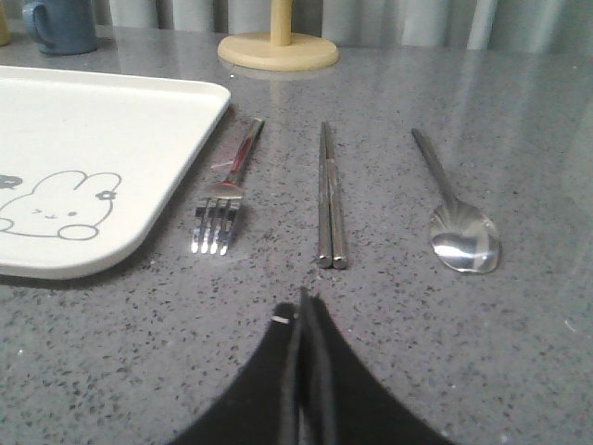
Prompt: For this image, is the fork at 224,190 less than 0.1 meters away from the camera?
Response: no

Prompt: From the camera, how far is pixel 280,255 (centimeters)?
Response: The camera is 23.2 centimeters from pixel 280,255.

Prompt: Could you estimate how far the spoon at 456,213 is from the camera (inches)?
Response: Roughly 10.6 inches from the viewpoint.

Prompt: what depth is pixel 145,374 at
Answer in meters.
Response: Roughly 0.170 meters.

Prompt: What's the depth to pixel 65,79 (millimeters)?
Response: 426 millimeters.

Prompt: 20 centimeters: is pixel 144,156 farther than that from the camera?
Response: yes

